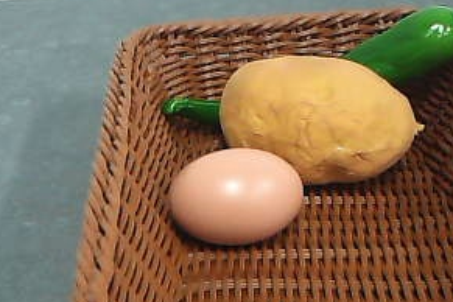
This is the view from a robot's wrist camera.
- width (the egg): 5.9 centimetres.
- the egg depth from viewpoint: 30.2 centimetres.
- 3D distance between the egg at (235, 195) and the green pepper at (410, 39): 14.5 centimetres.
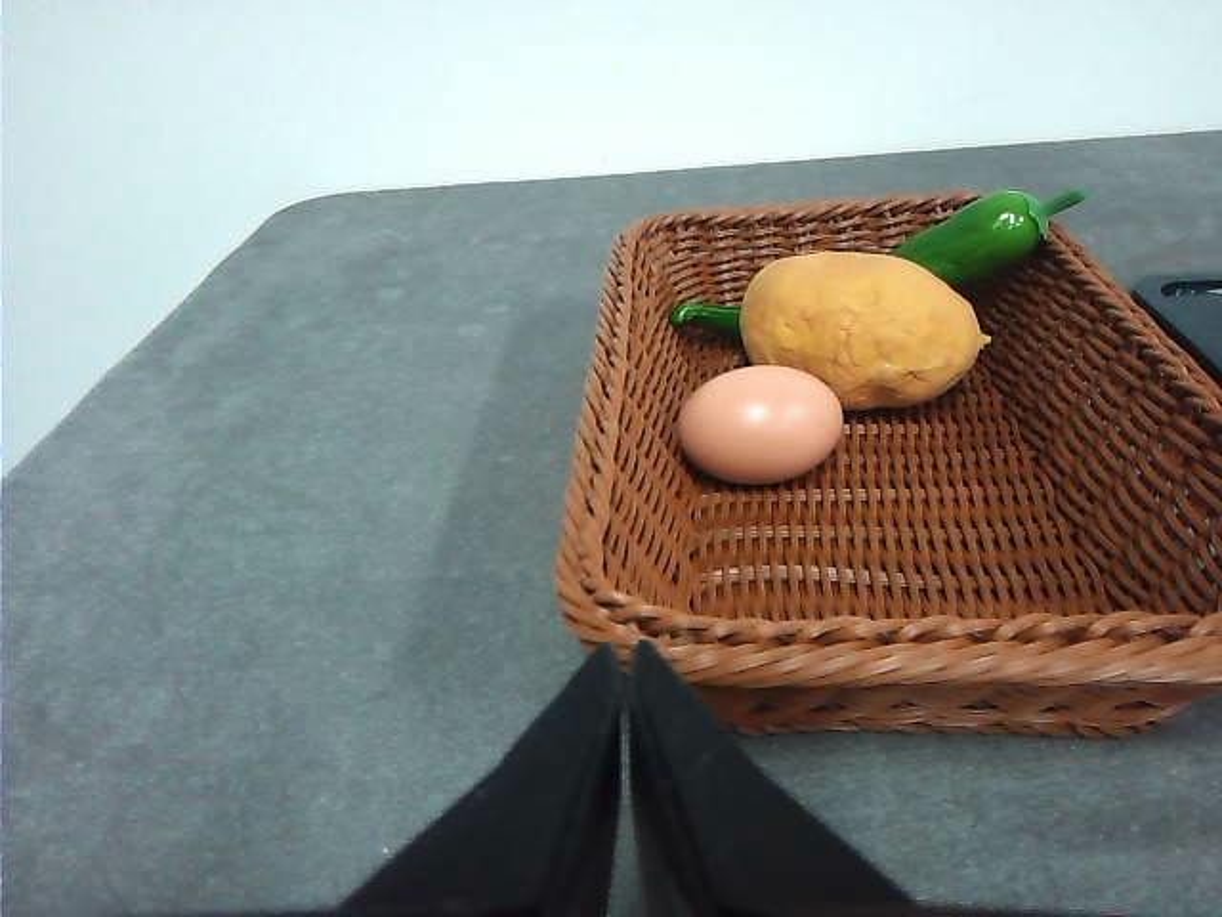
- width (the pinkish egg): 5.9 centimetres.
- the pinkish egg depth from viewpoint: 30.2 centimetres.
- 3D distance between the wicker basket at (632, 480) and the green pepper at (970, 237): 20.0 centimetres.
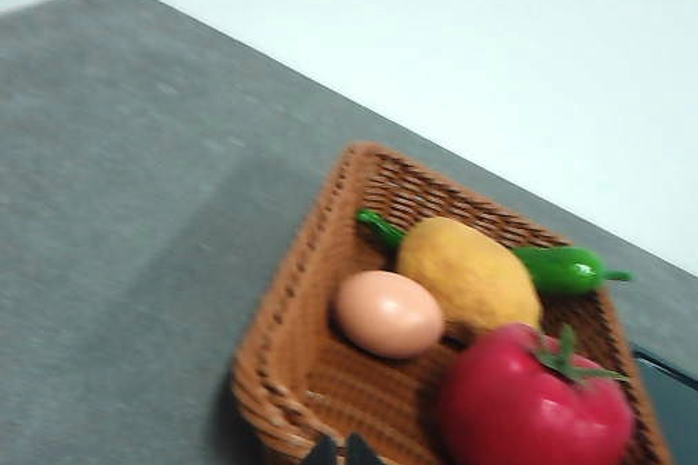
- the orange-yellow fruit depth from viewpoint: 34.4 centimetres.
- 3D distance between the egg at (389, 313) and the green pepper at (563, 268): 14.7 centimetres.
